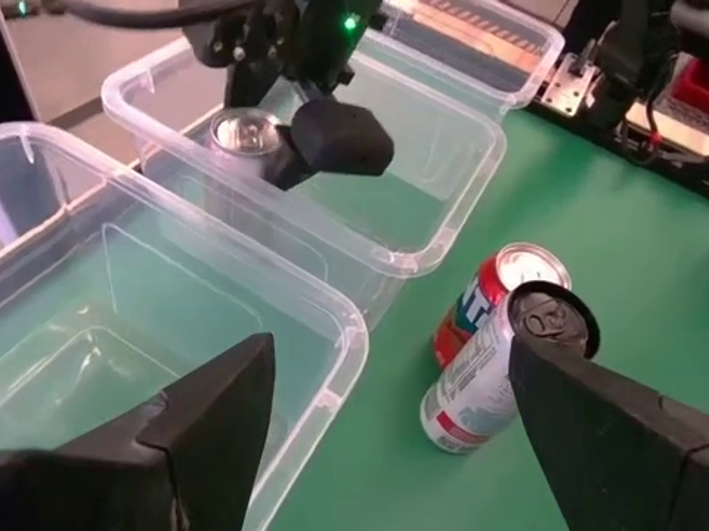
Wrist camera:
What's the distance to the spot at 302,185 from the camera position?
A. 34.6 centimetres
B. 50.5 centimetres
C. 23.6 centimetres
B. 50.5 centimetres
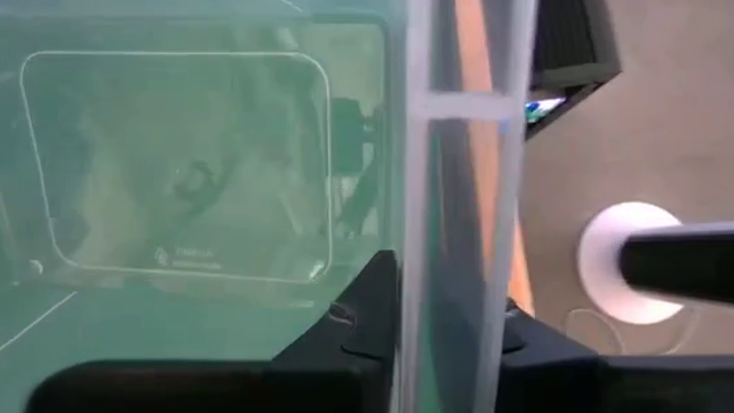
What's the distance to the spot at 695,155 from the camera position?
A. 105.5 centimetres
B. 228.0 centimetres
A. 105.5 centimetres
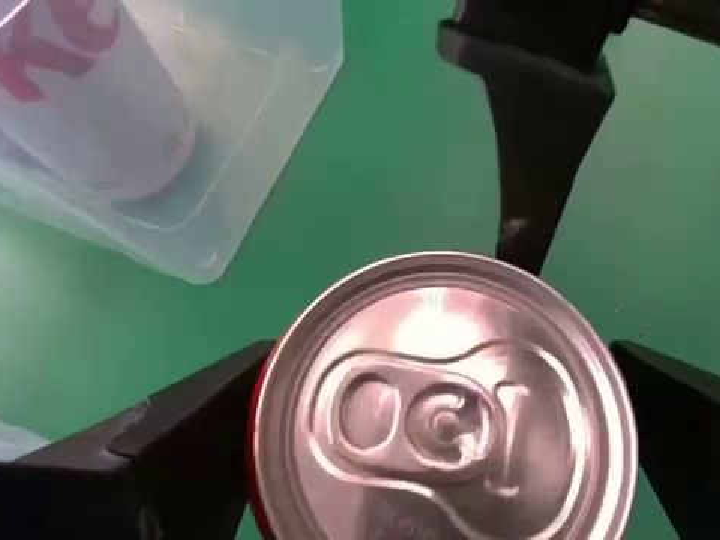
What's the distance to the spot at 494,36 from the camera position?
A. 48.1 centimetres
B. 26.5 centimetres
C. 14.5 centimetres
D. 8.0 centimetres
D. 8.0 centimetres
